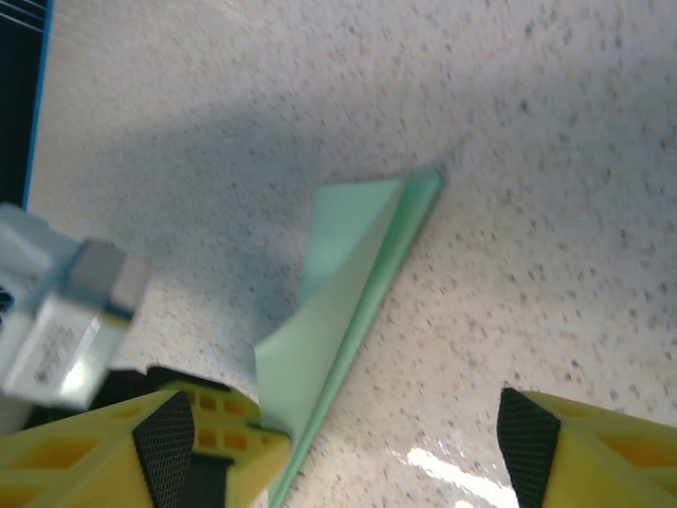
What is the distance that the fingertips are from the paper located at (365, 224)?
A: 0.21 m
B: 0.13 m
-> B
